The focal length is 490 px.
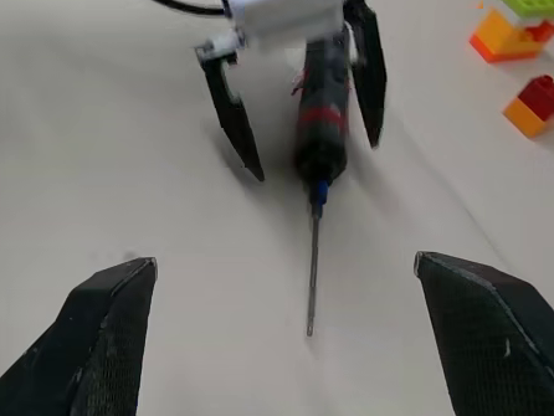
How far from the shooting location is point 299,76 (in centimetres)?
38.5

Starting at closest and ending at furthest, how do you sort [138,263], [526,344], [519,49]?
[526,344] → [138,263] → [519,49]

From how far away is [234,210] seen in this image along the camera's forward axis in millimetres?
293

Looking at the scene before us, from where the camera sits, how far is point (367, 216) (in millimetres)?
320

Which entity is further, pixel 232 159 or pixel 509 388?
pixel 232 159

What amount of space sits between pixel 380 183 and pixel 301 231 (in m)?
0.079

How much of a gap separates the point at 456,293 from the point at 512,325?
18 millimetres

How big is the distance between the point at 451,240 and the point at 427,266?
0.243 m

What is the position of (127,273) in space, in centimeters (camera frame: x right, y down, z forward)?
(-2.7, 1.2, 8.5)

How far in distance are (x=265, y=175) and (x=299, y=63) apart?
12.2 cm

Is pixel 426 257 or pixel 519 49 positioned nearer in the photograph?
pixel 426 257

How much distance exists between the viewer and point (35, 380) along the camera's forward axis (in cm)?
5.8

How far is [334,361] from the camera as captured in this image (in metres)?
0.246

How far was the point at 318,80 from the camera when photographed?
1.095 feet

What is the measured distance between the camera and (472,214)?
353mm

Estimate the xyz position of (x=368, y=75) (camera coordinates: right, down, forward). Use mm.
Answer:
(51, -74, 281)

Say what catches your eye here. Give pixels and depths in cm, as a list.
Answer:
- electric screwdriver [322,116]: 31.2 cm

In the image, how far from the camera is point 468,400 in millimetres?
80
